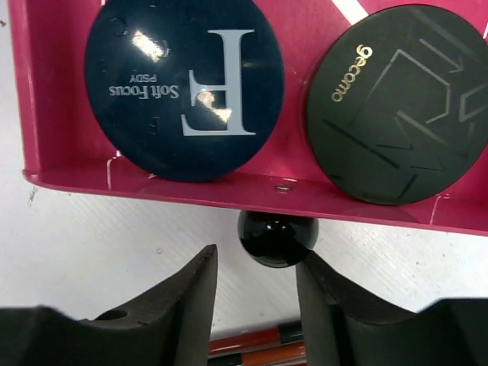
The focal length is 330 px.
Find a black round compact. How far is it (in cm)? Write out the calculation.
Location: (404, 92)
Edges: (338, 39), (468, 169)
Apparent size = sqrt((468 - 338)^2 + (169 - 39)^2) = 184 px
True size ≈ 6.1 cm
Distance from the camera = focal length * true size / apparent size = 330 * 6.1 / 184 = 10.9 cm
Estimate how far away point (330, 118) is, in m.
0.11
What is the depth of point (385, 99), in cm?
10.7
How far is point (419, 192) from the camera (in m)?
0.11
